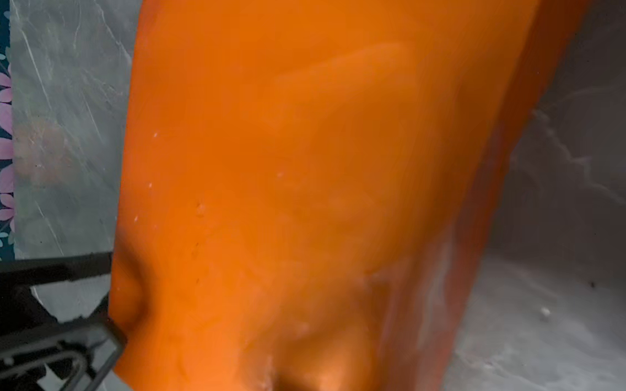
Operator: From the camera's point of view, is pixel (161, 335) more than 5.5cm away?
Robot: Yes
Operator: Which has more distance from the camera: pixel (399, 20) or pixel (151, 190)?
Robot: Pixel (151, 190)
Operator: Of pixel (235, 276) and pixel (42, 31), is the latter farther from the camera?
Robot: Yes
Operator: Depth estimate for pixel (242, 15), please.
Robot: 11.0cm
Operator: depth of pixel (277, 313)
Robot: 10.4cm
